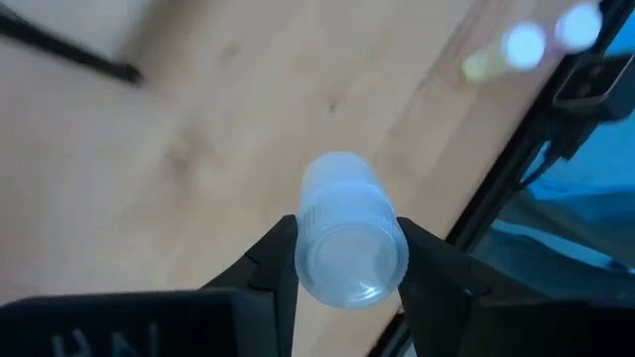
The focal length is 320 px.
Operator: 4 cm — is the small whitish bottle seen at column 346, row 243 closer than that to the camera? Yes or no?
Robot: no
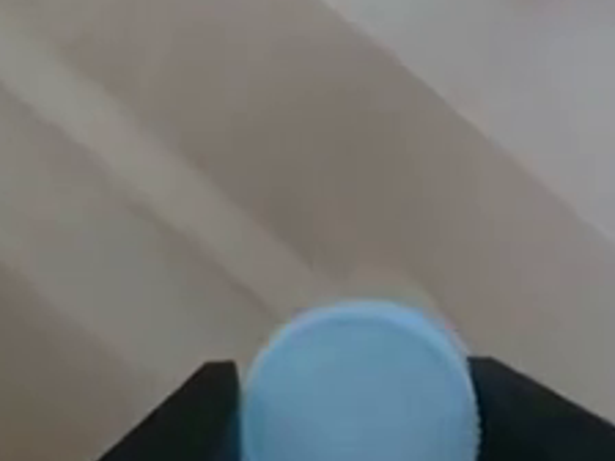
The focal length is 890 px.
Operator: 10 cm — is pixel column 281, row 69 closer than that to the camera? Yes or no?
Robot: no
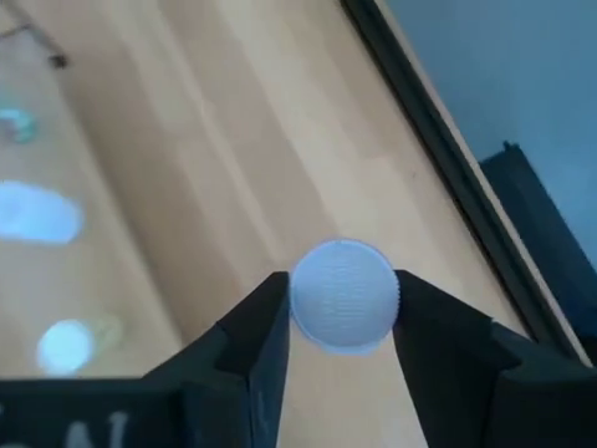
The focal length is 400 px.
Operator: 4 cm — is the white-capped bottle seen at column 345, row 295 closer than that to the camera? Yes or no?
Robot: no
